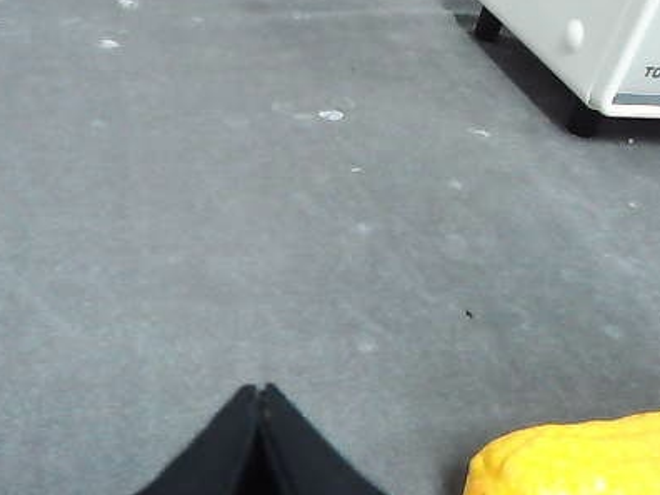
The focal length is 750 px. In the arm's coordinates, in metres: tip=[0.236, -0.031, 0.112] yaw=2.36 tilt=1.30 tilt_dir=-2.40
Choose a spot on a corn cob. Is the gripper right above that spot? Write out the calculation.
Corn cob: pixel (629, 482)
Spot straight below the gripper: below the image
Gap right in the image ≈ 0.113 m
Gap up in the image ≈ 0.051 m
Image right, in the arm's axes = (cos(yaw), sin(yaw)) = (cos(2.36), sin(2.36)) = (-0.710, 0.704)
Image up, in the arm's axes = (-sin(yaw), cos(yaw)) = (-0.704, -0.710)
Move = gap right × image right + gap up × image up = 0.113 × (-0.710, 0.704) + 0.051 × (-0.704, -0.710) = (-0.116, 0.043) m
Goal = tip + move = (0.236, -0.031) + (-0.116, 0.043) = (0.120, 0.012) m
Distance to move = √((-0.116)² + 0.043²) = 0.124 m
Lined up (within 0.02 m)? 0.124 ≥ 0.02, so no
